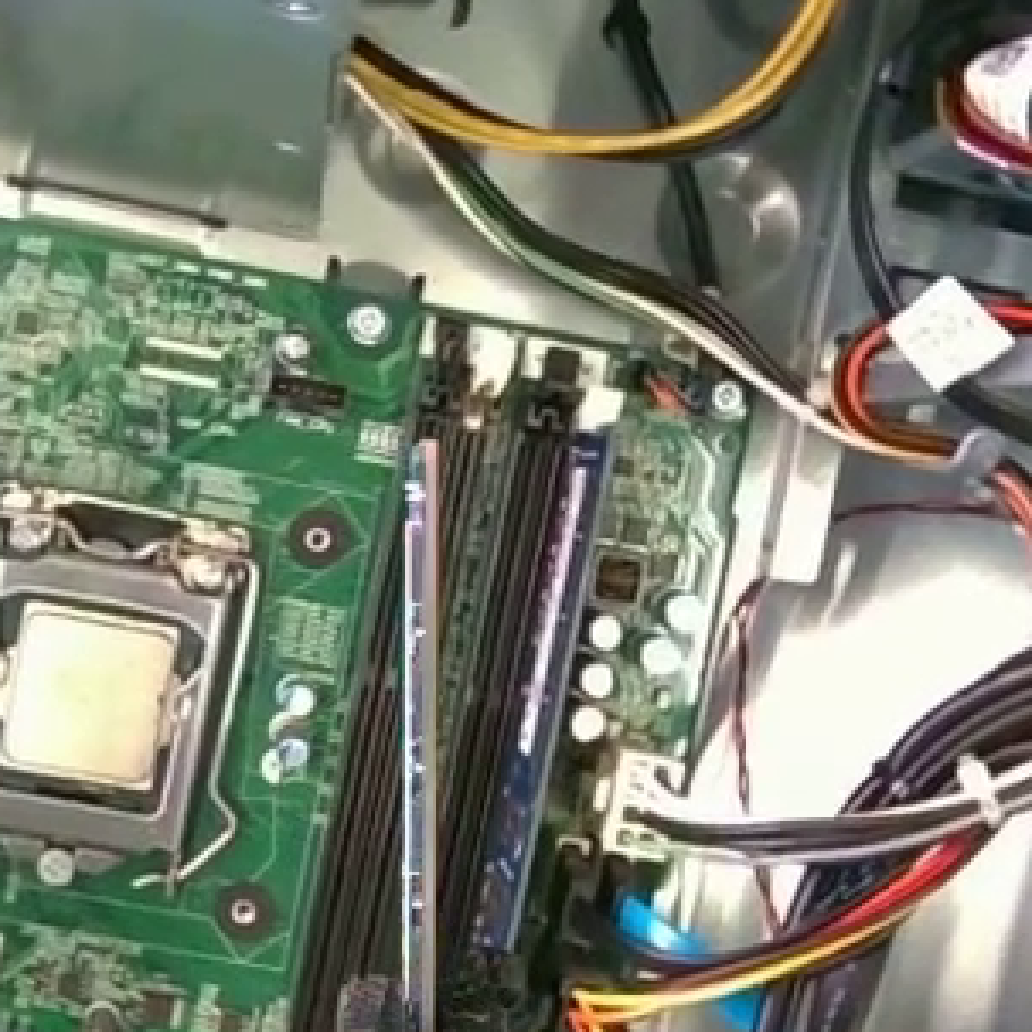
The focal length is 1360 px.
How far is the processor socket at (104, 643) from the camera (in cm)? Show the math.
True span: about 6.6 cm
Opposite edges: (64, 845), (132, 508)
Apparent span = sqrt((132 - 64)^2 + (845 - 508)^2) = 344 px
Depth = focal length * true span / apparent span = 1360 * 6.6 / 344 = 26.1 cm
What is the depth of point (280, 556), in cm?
26.6
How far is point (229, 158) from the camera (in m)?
0.213
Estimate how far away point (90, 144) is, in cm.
22.3
